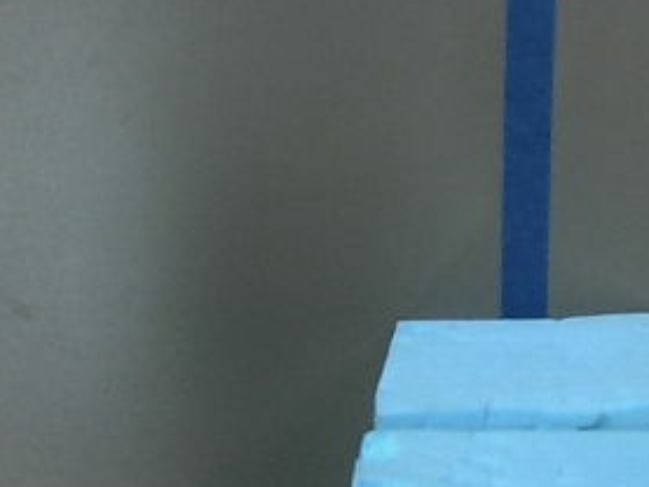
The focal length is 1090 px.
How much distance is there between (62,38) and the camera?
0.768ft

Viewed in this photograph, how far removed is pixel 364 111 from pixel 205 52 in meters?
0.04

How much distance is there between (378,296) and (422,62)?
51 mm

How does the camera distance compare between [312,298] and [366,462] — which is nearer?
[366,462]

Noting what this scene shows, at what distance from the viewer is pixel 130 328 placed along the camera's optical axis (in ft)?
0.80

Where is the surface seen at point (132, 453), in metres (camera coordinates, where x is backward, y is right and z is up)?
(-0.250, -0.042, -0.047)

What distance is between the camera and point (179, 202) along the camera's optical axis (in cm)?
23.7

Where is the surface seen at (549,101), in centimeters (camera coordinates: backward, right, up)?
(-22.2, 4.6, 2.9)

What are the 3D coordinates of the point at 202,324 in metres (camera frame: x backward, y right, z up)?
(-0.242, -0.026, -0.018)

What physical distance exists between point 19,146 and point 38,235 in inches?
0.75

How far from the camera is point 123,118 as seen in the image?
236mm

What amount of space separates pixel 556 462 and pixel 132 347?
0.378 ft

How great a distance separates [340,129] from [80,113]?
0.178ft

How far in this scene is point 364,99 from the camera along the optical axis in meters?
0.23

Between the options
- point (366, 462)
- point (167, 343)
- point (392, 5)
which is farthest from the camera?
point (167, 343)

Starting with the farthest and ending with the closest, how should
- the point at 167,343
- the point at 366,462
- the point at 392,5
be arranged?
the point at 167,343, the point at 392,5, the point at 366,462

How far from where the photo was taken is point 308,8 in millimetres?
225

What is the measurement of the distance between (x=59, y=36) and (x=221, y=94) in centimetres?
3.5

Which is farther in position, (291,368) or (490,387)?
(291,368)

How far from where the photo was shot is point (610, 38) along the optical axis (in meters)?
0.22

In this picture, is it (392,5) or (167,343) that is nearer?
(392,5)

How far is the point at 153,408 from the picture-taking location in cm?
24.7

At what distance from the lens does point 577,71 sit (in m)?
0.22
